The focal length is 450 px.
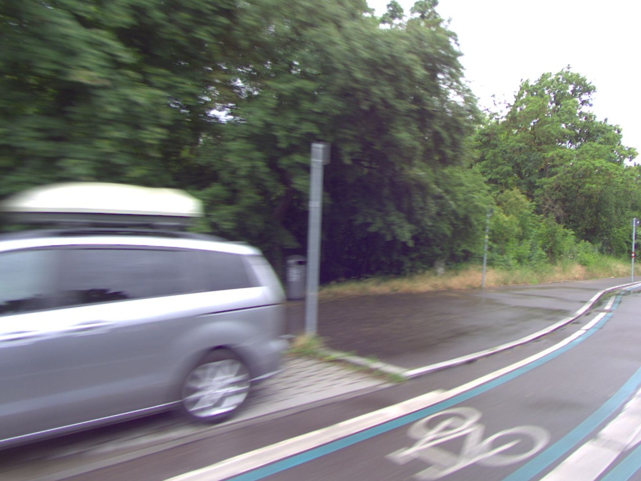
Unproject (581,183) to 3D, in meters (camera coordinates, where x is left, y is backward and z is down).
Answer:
(-16.36, -26.94, -3.42)

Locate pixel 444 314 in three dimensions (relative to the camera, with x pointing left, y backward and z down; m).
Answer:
(-2.53, -8.95, 1.44)

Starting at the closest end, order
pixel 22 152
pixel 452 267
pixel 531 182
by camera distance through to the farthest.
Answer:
pixel 22 152 → pixel 452 267 → pixel 531 182

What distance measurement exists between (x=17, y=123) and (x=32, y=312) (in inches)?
211

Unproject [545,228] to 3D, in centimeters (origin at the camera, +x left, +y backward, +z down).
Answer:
(-1136, -2189, -59)

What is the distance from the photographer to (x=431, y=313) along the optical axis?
29.5 feet

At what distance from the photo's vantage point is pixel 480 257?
17.6m

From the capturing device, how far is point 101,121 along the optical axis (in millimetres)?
7551

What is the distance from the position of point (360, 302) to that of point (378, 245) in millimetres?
4858

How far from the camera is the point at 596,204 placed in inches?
1123

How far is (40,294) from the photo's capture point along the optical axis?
132 inches

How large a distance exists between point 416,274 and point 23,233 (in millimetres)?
12571

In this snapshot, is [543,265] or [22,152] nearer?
[22,152]

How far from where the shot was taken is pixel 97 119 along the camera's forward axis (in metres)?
7.20

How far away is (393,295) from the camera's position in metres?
11.8

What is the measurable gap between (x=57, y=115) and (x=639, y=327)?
10.9 meters

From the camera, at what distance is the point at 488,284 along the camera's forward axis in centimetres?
1559

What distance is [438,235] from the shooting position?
1592cm

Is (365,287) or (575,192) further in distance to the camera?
(575,192)

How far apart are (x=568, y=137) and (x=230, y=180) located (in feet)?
89.5

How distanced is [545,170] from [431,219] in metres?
25.7

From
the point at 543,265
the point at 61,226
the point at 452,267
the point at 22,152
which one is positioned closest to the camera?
the point at 61,226

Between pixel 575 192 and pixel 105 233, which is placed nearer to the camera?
pixel 105 233
